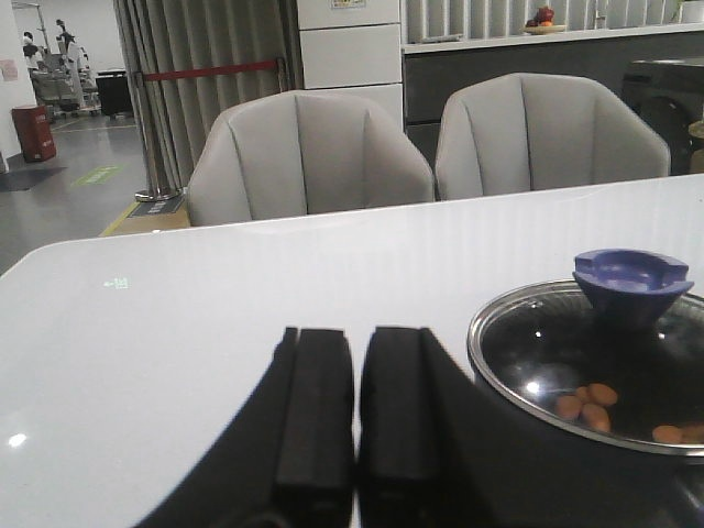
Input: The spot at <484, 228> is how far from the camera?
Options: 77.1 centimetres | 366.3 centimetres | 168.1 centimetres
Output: 77.1 centimetres
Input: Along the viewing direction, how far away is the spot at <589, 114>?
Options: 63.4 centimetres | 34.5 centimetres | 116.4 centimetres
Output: 116.4 centimetres
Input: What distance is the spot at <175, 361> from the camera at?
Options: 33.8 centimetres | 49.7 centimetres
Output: 49.7 centimetres
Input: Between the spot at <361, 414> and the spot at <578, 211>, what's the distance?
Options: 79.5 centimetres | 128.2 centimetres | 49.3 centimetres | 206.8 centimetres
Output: 79.5 centimetres
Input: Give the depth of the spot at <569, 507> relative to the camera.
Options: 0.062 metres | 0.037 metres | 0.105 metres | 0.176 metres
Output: 0.062 metres
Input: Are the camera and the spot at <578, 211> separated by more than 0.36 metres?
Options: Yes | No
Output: Yes
